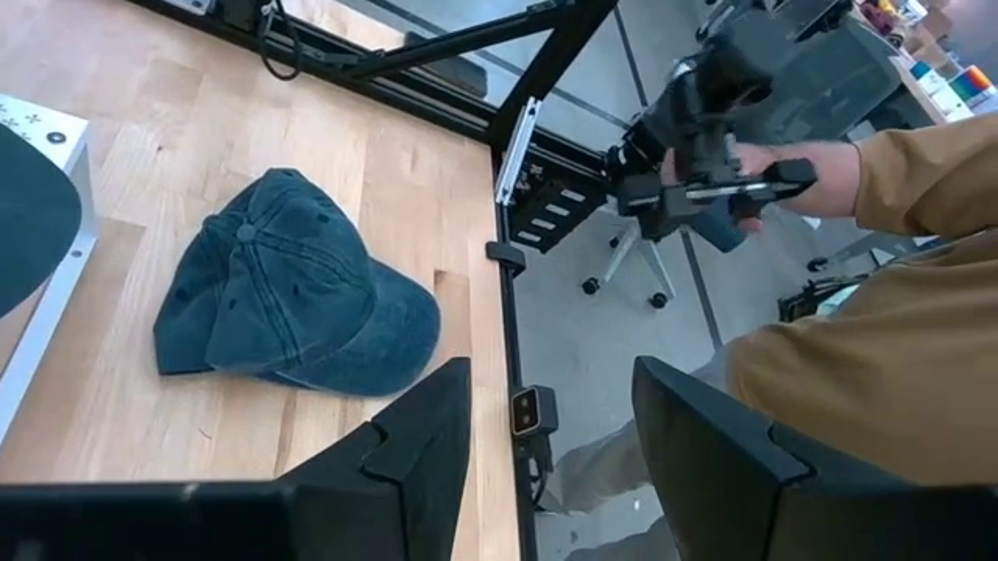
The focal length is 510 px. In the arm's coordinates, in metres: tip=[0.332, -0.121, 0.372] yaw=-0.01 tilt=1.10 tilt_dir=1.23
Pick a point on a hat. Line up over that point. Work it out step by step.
Hat: pixel (289, 310)
Where the gripper would land: below the image
Offset right in the image: about -0.029 m
Offset up in the image: about 0.185 m
Image right, in the arm's axes = (cos(yaw), sin(yaw)) = (cos(-0.01), sin(-0.01)) = (1.000, -0.010)
Image up, in the arm's axes = (-sin(yaw), cos(yaw)) = (0.010, 1.000)
Move = offset right * image right + offset up * image up = -0.029 * (1.000, -0.010) + 0.185 * (0.010, 1.000) = (-0.027, 0.185) m
New position = tip + move = (0.332, -0.121) + (-0.027, 0.185) = (0.305, 0.064) m
Length of the move = sqrt((-0.027)^2 + 0.185^2) = 0.187 m
Lined up already (within 0.02 m)? 0.187 >= 0.02, so no
